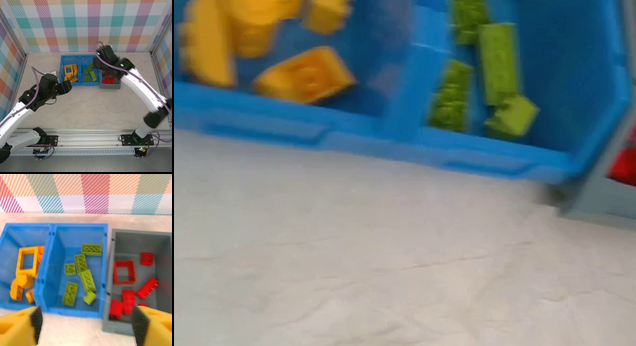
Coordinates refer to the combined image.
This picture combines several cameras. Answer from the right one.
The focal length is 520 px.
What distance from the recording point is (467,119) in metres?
0.399

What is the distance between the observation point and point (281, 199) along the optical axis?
352mm

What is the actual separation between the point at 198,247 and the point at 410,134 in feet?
0.472

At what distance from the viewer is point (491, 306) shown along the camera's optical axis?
385 millimetres

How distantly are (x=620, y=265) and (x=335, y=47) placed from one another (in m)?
0.303

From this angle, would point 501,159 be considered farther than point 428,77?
Yes

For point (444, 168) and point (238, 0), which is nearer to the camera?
point (238, 0)

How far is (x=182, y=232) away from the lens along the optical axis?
0.323 meters

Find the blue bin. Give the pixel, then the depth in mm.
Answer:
(268, 120), 310 mm

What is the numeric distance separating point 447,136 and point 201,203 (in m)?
0.159

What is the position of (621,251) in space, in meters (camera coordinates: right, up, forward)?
(0.196, -0.070, 0.452)

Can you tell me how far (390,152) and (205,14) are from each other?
139 mm

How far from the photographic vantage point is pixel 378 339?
13.60 inches

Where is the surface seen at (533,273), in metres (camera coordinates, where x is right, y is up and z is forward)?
(0.104, -0.081, 0.408)

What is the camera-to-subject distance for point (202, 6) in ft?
1.101

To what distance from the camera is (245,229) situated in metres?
0.337

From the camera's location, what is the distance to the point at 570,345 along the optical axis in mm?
400

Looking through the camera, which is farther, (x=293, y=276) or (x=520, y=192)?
(x=520, y=192)
